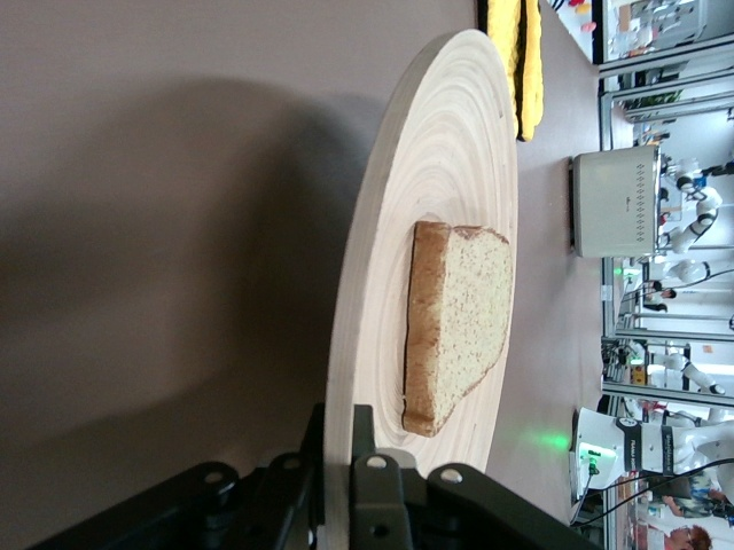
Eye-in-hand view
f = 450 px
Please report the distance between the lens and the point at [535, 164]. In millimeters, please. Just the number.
736
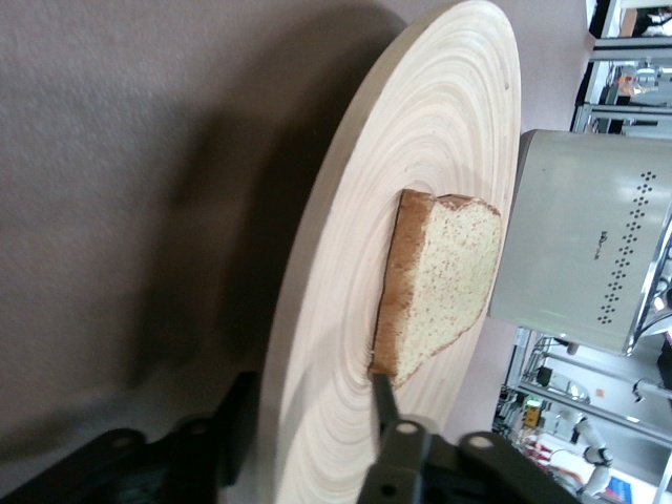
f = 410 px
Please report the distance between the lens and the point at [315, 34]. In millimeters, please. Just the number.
155
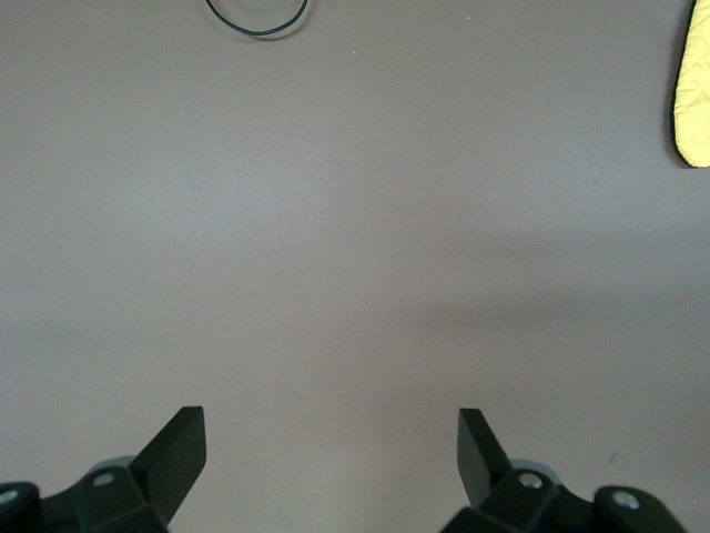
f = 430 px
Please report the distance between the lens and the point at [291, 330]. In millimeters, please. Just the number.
623
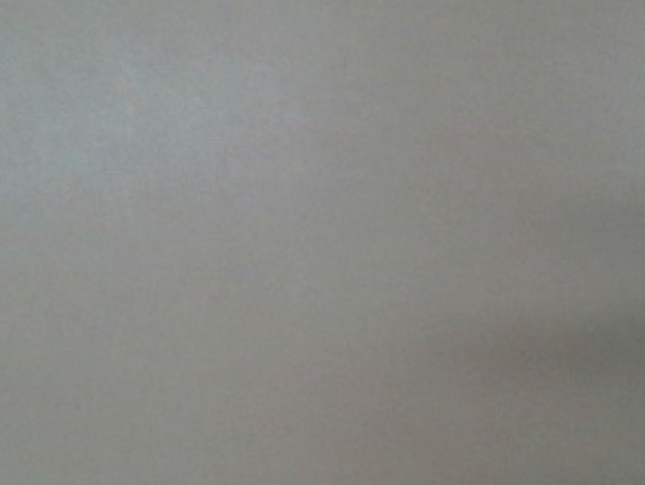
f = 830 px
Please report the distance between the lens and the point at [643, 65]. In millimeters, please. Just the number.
576
